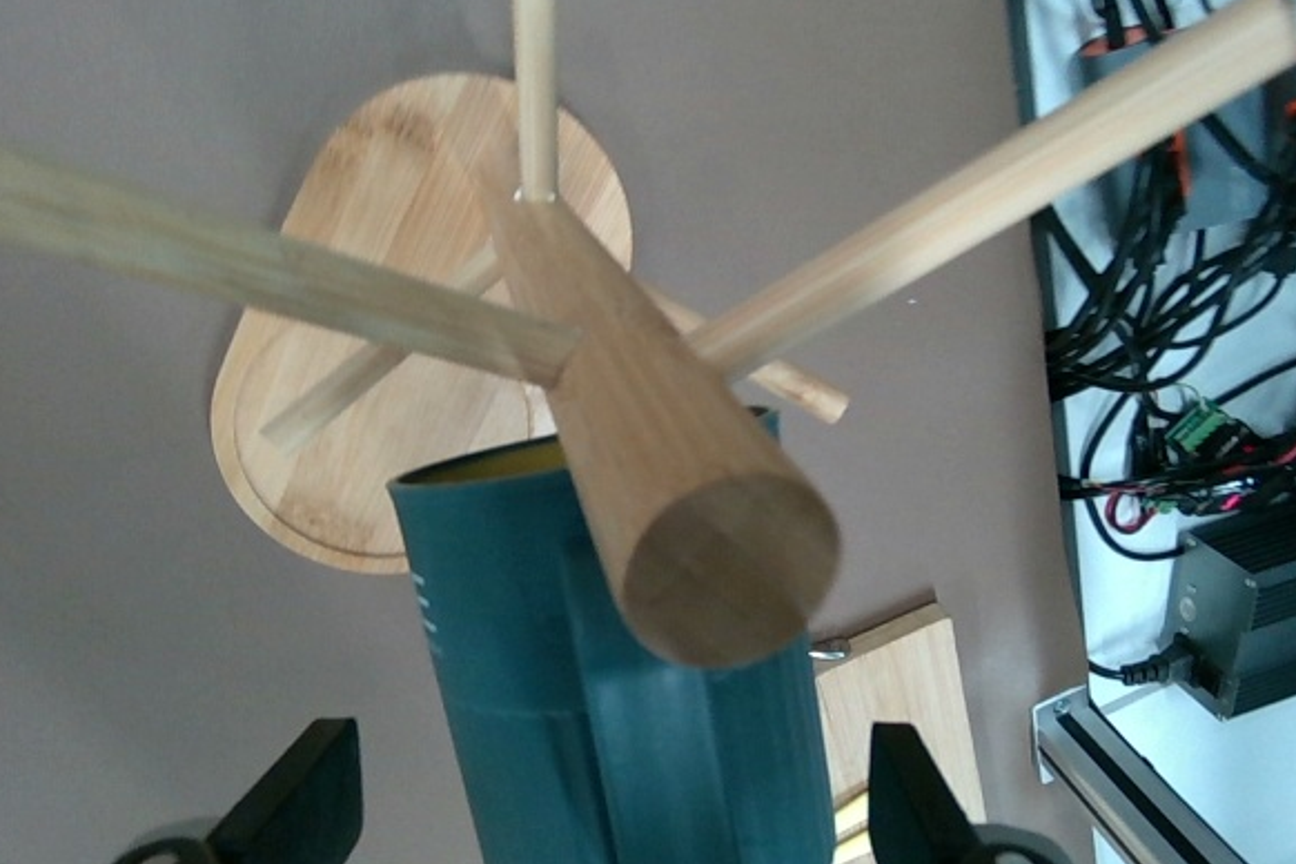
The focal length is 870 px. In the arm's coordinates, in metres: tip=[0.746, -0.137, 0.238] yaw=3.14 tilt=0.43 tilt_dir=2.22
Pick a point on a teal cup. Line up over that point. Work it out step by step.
Teal cup: at (649, 793)
Spot straight below the gripper: (614, 772)
Offset right in the image ≈ 0.001 m
Offset up in the image ≈ 0.017 m, ignoring height (the point only appears below the landing spot because of the viewpoint)
Image right, in the arm's axes = (cos(yaw), sin(yaw)) = (cos(3.14), sin(3.14)) = (-1.000, 0.002)
Image up, in the arm's axes = (-sin(yaw), cos(yaw)) = (-0.002, -1.000)
Move = offset right · image right + offset up · image up = 0.001 · (-1.000, 0.002) + 0.017 · (-0.002, -1.000) = (-0.001, -0.017) m
Target = tip + move = (0.746, -0.137) + (-0.001, -0.017) = (0.745, -0.154) m
Distance to move = √((-0.001)² + (-0.017)²) = 0.017 m
Already lined up (within 0.02 m)? 0.017 < 0.02, so yes
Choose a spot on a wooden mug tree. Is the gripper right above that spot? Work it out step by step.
Wooden mug tree: at (718, 542)
Spot straight below the gripper: (614, 772)
Offset right in the image ≈ 0.002 m
Offset up in the image ≈ 0.080 m
Image right, in the arm's axes = (cos(yaw), sin(yaw)) = (cos(3.14), sin(3.14)) = (-1.000, 0.002)
Image up, in the arm's axes = (-sin(yaw), cos(yaw)) = (-0.002, -1.000)
Move = offset right · image right + offset up · image up = 0.002 · (-1.000, 0.002) + 0.080 · (-0.002, -1.000) = (-0.002, -0.080) m
Target = tip + move = (0.746, -0.137) + (-0.002, -0.080) = (0.744, -0.217) m
Distance to move = √((-0.002)² + (-0.080)²) = 0.080 m
Lined up (within 0.02 m)? 0.080 ≥ 0.02, so no
